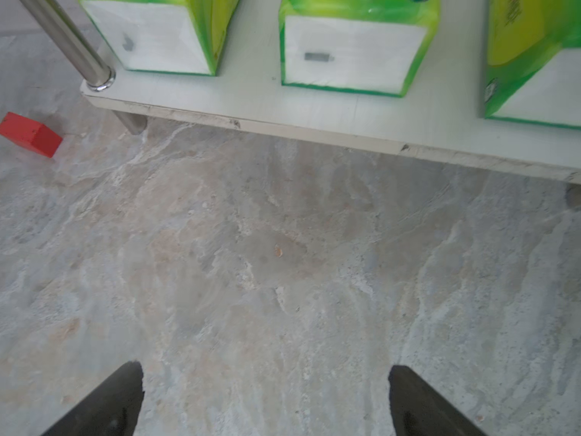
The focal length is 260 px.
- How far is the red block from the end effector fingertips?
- 394 mm.
